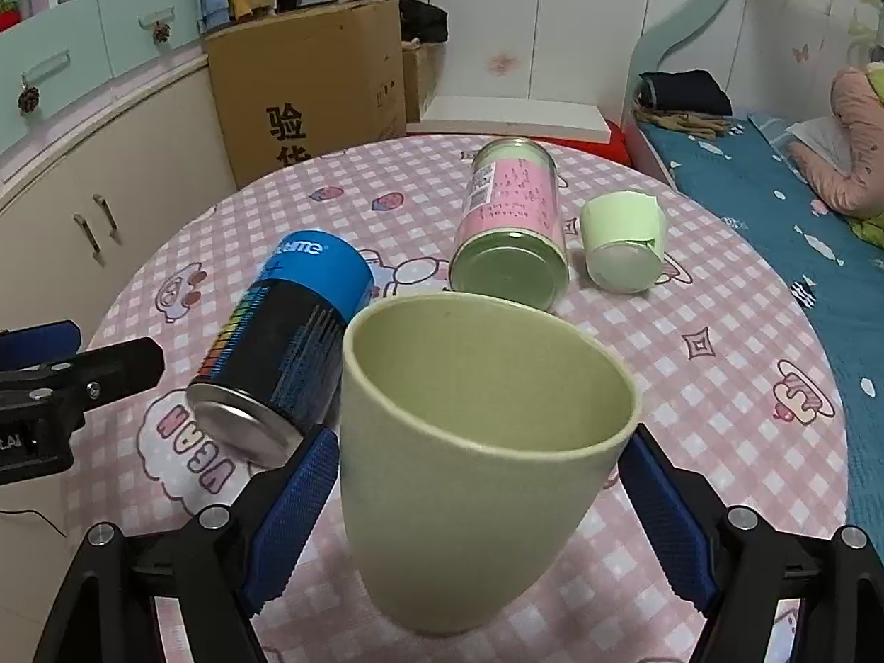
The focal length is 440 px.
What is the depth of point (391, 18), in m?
0.95
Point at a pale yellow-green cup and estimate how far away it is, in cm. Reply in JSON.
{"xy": [621, 224], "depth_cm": 25.5}
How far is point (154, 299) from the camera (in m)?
0.28
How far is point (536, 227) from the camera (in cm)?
22.6
